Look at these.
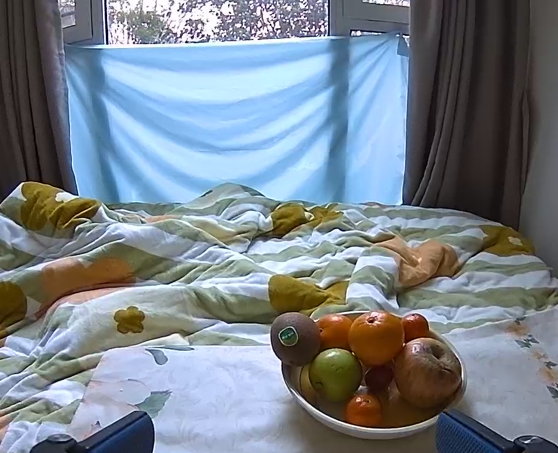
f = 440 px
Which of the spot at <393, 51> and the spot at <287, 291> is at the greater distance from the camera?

spot at <393, 51>

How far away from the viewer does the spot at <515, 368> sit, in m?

0.454

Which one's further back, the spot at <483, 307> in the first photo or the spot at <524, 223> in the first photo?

spot at <524, 223> in the first photo

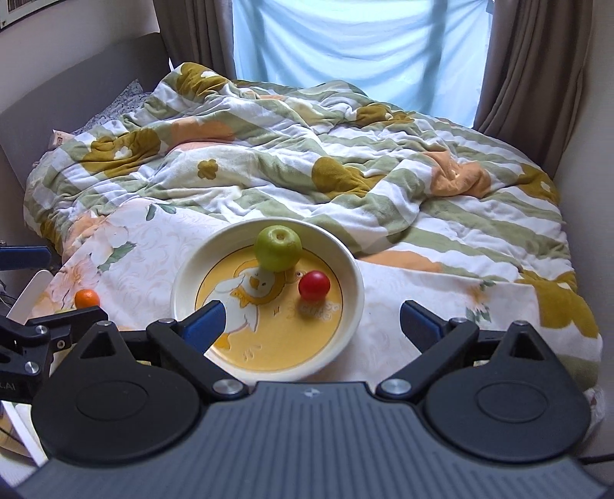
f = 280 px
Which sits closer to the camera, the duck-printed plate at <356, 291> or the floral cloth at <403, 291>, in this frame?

duck-printed plate

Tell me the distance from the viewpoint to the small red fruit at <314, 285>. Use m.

0.282

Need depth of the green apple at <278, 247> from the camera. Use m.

0.290

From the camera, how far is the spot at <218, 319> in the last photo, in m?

0.120

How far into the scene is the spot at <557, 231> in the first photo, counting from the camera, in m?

1.194

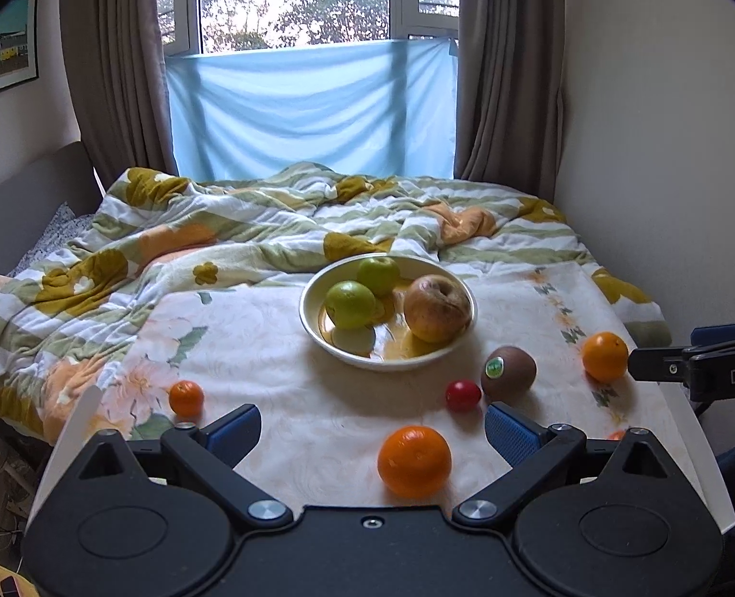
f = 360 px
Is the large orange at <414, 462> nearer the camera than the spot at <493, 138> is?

Yes.

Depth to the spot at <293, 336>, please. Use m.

0.397

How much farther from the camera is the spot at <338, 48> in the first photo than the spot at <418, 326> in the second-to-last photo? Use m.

1.403

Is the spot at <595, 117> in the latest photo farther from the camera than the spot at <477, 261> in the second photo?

Yes.

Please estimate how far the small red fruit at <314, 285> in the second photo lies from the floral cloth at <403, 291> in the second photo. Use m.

0.109

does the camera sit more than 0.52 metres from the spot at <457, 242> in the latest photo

Yes.

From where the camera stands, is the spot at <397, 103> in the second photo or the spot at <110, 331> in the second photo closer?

spot at <110, 331> in the second photo

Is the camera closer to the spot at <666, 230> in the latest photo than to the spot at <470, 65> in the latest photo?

Yes.

